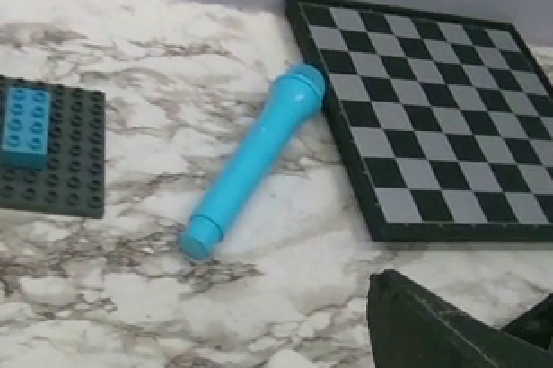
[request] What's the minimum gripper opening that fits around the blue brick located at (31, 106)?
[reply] 1.2 inches
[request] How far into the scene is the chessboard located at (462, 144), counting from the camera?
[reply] 27.2 inches
